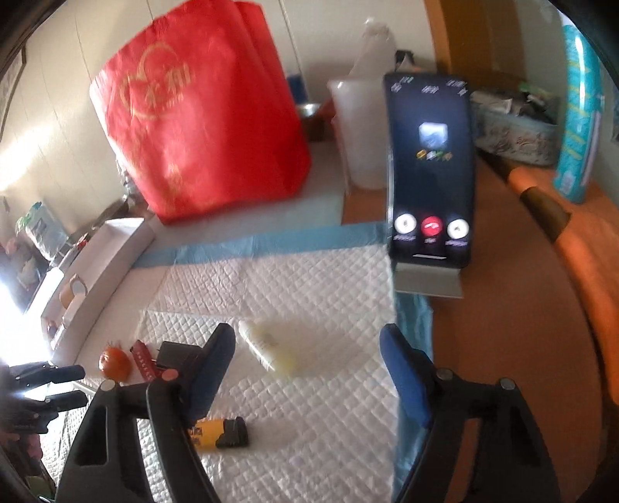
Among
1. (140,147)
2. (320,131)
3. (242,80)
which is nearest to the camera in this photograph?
(242,80)

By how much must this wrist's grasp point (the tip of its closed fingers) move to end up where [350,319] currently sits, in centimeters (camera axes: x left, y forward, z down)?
(-3.2, 5.0, 0.8)

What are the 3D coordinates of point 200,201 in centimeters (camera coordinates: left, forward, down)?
(15.1, 30.6, -8.4)

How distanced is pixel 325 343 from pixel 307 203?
189 millimetres

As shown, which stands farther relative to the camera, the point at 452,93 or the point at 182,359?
the point at 182,359

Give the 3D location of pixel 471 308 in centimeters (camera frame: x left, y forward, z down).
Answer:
(-13.1, 15.5, 3.8)

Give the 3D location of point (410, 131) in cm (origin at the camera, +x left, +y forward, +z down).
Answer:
(-7.9, 15.0, -9.9)

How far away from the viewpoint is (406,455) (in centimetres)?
10.0

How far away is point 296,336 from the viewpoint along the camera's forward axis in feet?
0.595

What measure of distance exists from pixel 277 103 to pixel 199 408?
30.3 centimetres

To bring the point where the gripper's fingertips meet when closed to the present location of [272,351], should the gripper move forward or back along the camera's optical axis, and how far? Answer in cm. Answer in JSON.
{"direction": "forward", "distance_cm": 2.8}

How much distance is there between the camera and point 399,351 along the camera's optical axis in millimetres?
86

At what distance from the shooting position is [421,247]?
175 millimetres

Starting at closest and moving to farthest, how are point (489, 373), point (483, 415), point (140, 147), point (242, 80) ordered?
1. point (483, 415)
2. point (489, 373)
3. point (242, 80)
4. point (140, 147)

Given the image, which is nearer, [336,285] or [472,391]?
[472,391]

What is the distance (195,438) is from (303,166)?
34.6 centimetres

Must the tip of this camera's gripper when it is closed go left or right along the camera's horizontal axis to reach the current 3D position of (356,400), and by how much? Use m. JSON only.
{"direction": "right", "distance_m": 0.032}

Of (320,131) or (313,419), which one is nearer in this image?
(313,419)

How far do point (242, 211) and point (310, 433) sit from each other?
287 millimetres

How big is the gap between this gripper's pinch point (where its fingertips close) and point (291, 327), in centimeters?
6.2

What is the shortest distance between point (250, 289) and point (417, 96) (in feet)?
0.745

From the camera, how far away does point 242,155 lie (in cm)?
25.2

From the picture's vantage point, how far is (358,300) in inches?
7.44

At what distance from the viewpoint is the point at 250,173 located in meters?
0.270

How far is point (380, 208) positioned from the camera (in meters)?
0.259

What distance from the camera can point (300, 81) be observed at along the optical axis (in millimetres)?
479

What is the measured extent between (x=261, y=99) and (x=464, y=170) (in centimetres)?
21.2
